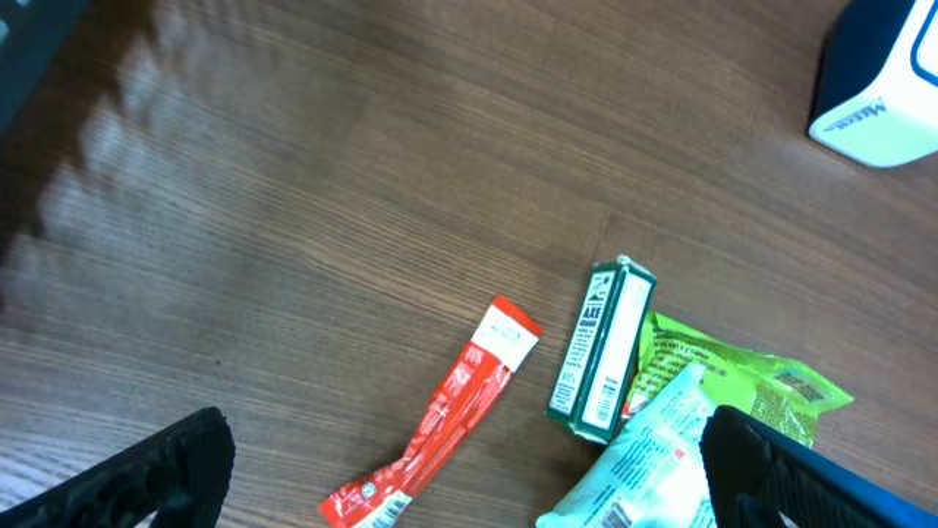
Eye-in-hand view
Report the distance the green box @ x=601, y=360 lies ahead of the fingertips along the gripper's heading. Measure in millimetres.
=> 134mm
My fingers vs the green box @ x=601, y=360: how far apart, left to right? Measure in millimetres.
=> Right: 70mm
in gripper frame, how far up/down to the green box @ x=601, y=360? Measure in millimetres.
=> Down: 84mm
